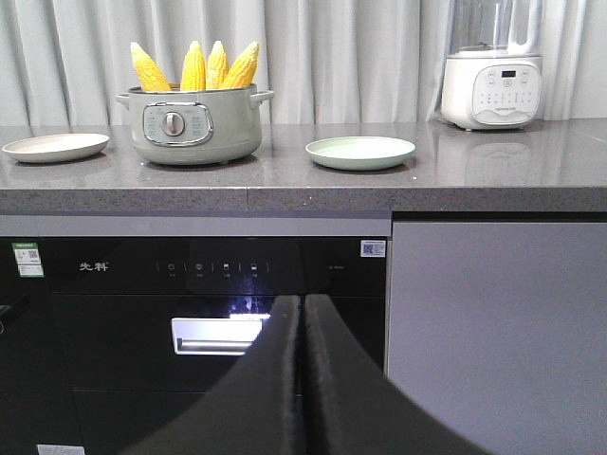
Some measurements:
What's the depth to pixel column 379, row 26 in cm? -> approx. 123.5 cm
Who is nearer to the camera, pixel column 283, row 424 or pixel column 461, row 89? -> pixel column 283, row 424
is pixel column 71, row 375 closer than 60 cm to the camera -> nope
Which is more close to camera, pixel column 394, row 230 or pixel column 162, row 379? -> pixel column 394, row 230
